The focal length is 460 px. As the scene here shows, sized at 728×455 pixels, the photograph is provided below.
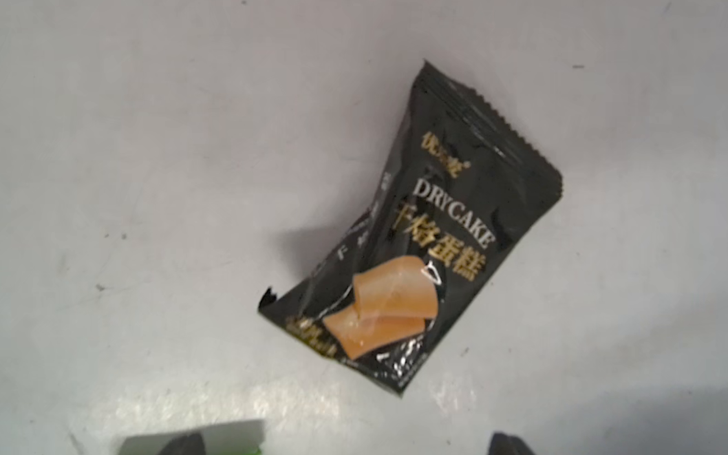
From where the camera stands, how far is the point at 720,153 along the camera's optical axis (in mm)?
139

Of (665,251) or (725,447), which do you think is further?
(725,447)

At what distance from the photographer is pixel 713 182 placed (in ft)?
0.462

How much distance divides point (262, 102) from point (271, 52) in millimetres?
13

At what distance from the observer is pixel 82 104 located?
0.126m

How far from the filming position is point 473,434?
16.1cm

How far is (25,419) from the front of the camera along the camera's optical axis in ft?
0.504

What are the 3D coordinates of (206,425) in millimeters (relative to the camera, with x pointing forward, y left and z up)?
(156, 53, -61)

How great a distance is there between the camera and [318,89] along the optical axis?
12.7 centimetres

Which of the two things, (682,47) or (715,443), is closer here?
(682,47)

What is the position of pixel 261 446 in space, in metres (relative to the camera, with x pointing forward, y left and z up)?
(0.159, 0.035, -0.068)

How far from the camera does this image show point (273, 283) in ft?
0.469

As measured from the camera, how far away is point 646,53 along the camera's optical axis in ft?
0.424

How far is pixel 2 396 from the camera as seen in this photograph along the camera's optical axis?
0.495 feet

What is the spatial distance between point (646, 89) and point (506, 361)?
87 millimetres

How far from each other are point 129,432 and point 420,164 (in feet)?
0.421

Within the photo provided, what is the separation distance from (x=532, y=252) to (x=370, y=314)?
0.189 ft

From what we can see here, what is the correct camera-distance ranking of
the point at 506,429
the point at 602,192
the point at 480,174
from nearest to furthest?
the point at 480,174
the point at 602,192
the point at 506,429

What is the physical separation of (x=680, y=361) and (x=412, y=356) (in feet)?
0.321

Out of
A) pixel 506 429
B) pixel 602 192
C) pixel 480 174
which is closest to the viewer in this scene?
pixel 480 174

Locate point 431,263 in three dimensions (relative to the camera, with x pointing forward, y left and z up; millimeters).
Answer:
(117, -17, -8)

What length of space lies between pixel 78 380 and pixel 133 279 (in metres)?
0.039

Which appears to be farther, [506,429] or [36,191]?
[506,429]
